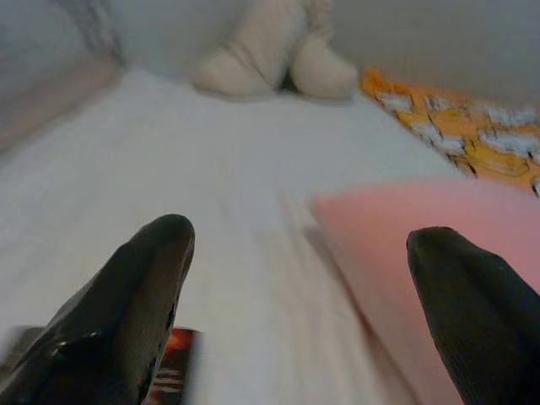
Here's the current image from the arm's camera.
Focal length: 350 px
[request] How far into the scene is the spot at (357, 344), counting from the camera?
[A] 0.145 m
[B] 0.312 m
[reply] B
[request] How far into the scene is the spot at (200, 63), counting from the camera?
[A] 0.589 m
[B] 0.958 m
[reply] B
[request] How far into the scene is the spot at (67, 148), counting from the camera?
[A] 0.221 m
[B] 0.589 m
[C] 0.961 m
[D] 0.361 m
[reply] B
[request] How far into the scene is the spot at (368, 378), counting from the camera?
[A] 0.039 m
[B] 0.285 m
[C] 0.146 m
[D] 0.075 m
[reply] B
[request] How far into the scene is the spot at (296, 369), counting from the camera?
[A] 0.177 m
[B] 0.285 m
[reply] B
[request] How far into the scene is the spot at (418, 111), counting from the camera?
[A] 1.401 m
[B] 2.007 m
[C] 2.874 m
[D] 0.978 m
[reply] D
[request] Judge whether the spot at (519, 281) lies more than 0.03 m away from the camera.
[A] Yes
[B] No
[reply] A
